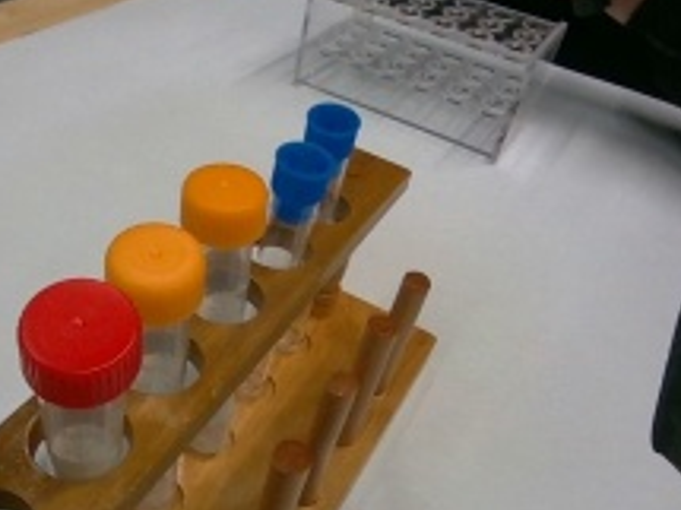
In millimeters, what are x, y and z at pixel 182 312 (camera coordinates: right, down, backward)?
(-34, 12, -142)

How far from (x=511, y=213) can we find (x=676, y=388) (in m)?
0.343

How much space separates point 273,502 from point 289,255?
70mm

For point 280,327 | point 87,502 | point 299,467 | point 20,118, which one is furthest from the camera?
point 20,118

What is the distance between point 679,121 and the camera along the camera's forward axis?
57.8 cm

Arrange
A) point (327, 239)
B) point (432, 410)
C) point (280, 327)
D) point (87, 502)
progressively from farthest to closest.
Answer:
point (432, 410) > point (327, 239) > point (280, 327) > point (87, 502)

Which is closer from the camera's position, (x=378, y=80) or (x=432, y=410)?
(x=432, y=410)

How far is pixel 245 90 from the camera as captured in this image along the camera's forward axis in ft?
1.583

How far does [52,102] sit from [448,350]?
0.945ft

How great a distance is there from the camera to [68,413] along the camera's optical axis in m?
0.117

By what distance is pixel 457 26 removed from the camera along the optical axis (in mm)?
463

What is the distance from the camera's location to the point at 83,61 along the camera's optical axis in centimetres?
47.2

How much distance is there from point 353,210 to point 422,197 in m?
0.183

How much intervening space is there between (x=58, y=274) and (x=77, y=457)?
0.194 metres

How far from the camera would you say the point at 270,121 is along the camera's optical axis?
0.454 metres

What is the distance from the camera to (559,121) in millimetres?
535

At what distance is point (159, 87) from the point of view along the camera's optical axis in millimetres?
465

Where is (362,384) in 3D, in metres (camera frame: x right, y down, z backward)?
(0.007, 0.042, -0.224)

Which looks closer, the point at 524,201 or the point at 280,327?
the point at 280,327

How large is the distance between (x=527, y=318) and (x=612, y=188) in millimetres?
165

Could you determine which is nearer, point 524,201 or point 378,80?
point 524,201

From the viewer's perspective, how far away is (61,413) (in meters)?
0.117

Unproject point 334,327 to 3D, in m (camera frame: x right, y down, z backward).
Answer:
(-0.004, 0.031, -0.294)
